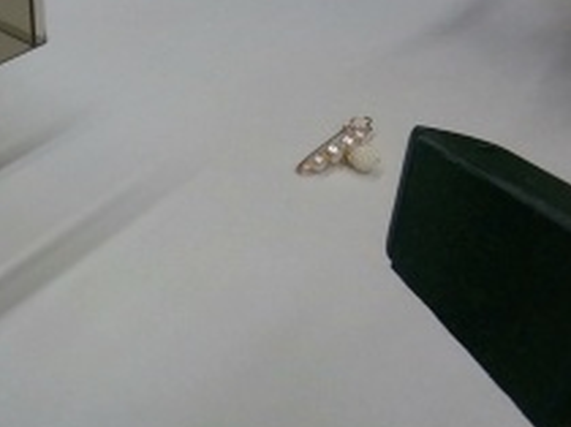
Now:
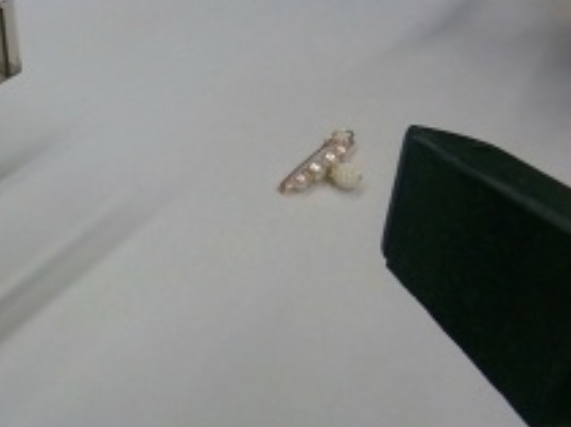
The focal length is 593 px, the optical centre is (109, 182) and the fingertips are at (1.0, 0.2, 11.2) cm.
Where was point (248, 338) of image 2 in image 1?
[264, 309]
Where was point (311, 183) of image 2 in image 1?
[328, 165]
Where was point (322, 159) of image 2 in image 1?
[340, 143]
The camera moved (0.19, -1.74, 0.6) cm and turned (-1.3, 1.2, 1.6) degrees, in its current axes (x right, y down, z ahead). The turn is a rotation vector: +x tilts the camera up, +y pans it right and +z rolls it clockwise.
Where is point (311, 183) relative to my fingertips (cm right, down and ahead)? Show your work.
Match in image 1: (328, 165)
Lens distortion: small
With the camera's turn undone = (328, 165) rotated by (1.3, -1.2, -1.6) degrees = (313, 146)
Parallax in y = 146 - 183 = -37 px
Pixels from centre = 146 - 182 = -36 px
Depth = (focal length * move down - pixels from centre * move ahead) / parallax = (593 * (-1.74) - (-36) * 0.6) / (-37) = (-1031.82 - (-21.6)) / (-37) = -1010.22 / (-37) = 27.3 cm
Right of the camera = (x - centre x) * depth / focal length = (311 - 109) * 27.3 / 593 = 9.3 cm
Down from the camera = (y - centre y) * depth / focal length = (183 - 182) * 27.3 / 593 = 0.0 cm
From the fingertips = (right, down, depth) - fingertips = (9.3, 0.0, 27.3) - (1.0, 0.2, 11.2) = (8.3, -0.2, 16.1) cm
Would closing now pinch that exact spot? no
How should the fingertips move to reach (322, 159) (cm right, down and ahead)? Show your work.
Match in image 1: (340, 143)
Lens distortion: small
With the camera's turn undone = (340, 143) rotated by (1.3, -1.2, -1.6) degrees = (325, 124)
Parallax in y = 124 - 159 = -35 px
Pixels from centre = 124 - 182 = -58 px
Depth = (focal length * move down - pixels from centre * move ahead) / parallax = (593 * (-1.74) - (-58) * 0.6) / (-35) = (-1031.82 - (-34.8)) / (-35) = -997.02 / (-35) = 28.5 cm
Right of the camera = (x - centre x) * depth / focal length = (322 - 109) * 28.5 / 593 = 10.2 cm
Down from the camera = (y - centre y) * depth / focal length = (159 - 182) * 28.5 / 593 = -1.1 cm
From the fingertips = (right, down, depth) - fingertips = (10.2, -1.1, 28.5) - (1.0, 0.2, 11.2) = (9.2, -1.3, 17.3) cm
Would closing now pinch that exact spot? no
